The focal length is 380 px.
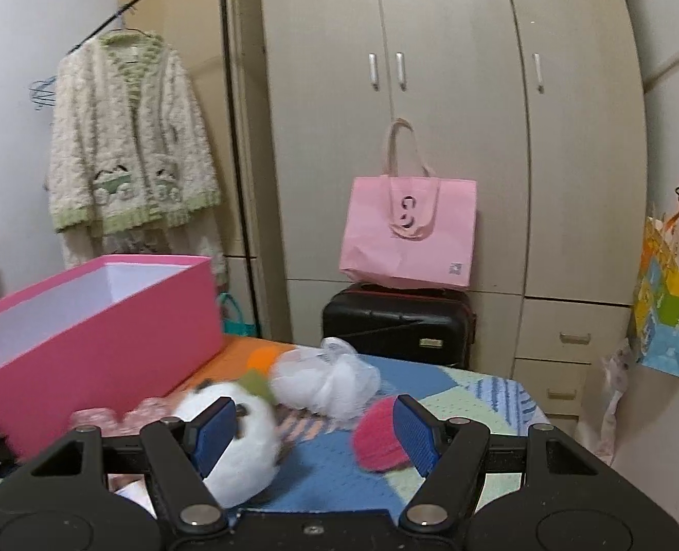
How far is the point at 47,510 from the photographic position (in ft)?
0.133

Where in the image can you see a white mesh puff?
(335, 378)

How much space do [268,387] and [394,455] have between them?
0.373ft

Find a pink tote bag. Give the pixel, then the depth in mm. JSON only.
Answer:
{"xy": [409, 233], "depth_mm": 888}

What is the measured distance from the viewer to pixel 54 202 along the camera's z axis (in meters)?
0.821

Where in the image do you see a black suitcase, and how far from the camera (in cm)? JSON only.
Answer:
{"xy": [399, 326], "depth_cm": 84.9}

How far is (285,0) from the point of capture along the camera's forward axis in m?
0.920

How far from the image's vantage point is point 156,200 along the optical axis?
3.470ft

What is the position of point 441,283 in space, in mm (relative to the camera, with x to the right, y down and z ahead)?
(231, 15, 848)

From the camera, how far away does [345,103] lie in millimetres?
967

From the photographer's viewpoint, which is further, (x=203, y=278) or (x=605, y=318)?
(x=605, y=318)

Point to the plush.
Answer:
(237, 450)

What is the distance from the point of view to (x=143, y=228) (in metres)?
1.059

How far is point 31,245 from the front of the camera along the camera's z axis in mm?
1207

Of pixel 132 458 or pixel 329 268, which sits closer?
pixel 132 458

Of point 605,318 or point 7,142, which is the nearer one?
point 605,318

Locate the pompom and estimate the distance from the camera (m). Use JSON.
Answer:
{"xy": [378, 440], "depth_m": 0.237}

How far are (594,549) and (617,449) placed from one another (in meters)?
1.131

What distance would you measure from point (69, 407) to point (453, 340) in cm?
74.9

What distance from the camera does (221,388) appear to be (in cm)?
22.1

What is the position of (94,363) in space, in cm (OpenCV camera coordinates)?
(-19.4, 6.6, 25.4)

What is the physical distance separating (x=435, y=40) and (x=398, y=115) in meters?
0.236
